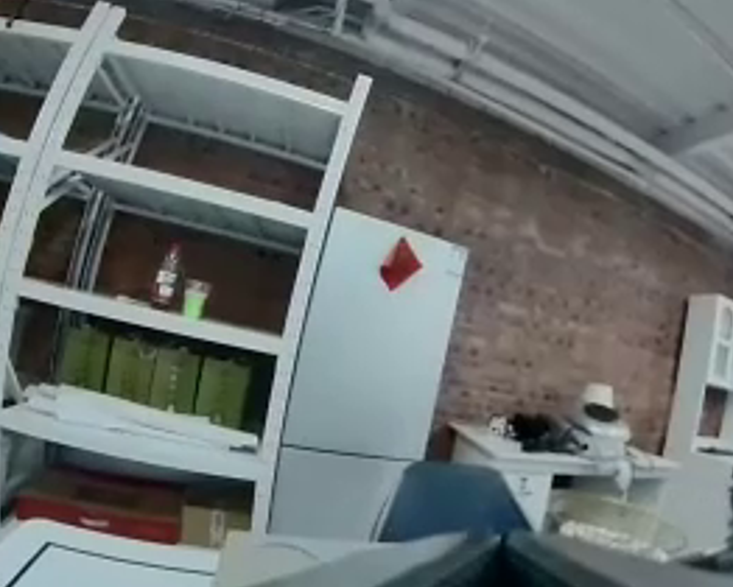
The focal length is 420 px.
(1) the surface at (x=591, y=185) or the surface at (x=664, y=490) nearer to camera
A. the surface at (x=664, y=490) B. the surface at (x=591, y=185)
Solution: A
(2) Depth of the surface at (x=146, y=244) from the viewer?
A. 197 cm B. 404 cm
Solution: A
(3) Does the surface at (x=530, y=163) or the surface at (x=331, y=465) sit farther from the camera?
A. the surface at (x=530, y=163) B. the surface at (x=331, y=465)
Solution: A
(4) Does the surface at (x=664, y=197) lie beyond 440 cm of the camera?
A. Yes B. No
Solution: B
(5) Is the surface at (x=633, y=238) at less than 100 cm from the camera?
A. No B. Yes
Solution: A
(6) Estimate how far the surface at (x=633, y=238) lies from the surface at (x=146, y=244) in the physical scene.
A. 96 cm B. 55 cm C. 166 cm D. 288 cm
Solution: D
